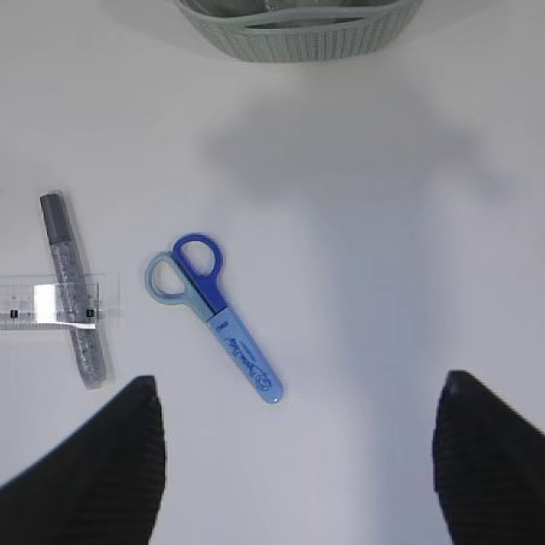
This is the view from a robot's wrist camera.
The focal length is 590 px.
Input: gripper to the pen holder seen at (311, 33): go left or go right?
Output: right
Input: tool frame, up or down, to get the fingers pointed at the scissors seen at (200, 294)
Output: down
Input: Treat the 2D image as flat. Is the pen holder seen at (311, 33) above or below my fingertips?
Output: above
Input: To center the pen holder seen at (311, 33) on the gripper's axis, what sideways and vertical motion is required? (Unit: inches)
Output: 0.5 to the right, then 2.2 up
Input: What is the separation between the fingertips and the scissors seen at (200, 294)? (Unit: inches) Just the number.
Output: 10.8
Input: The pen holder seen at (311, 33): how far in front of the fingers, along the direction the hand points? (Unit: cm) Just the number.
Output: 25.0
